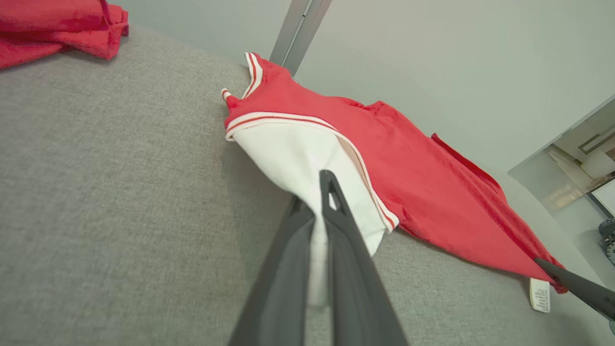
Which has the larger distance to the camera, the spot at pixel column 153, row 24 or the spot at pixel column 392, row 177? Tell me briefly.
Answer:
The spot at pixel column 153, row 24 is further away.
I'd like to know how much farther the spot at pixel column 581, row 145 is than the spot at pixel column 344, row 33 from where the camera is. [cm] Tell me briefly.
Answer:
Around 294.8cm, I think.
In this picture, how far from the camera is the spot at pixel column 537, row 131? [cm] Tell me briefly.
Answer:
About 83.0cm.
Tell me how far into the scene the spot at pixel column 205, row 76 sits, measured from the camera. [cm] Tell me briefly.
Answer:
Maybe 24.8cm.
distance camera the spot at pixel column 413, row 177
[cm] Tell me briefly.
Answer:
It's 28.7cm away.
